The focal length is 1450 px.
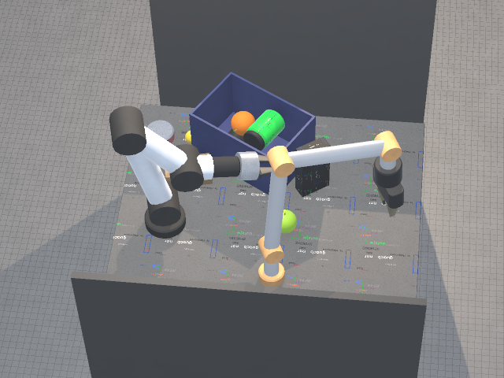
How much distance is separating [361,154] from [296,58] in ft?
3.301

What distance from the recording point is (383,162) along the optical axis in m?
3.722

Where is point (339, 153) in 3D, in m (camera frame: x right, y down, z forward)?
(0.218, -0.090, 3.629)

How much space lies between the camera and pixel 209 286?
3554 millimetres

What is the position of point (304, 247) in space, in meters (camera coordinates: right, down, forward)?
(0.146, 0.163, 4.040)

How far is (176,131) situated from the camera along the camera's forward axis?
431.4 cm

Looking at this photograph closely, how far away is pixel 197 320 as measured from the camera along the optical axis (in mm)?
3671

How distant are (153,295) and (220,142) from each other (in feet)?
2.224

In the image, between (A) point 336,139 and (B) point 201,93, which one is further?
(B) point 201,93

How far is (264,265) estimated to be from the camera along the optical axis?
3.921m

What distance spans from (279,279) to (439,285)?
1.008 metres

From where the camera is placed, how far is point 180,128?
4319 mm

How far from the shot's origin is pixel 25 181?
509.4 cm

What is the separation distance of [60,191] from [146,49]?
2.403 feet

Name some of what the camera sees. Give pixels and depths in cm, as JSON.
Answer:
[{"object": "box", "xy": [312, 174], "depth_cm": 409.1}]

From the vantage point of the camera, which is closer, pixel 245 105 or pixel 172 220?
pixel 172 220

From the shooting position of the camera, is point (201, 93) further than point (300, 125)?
Yes

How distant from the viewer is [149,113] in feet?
14.307
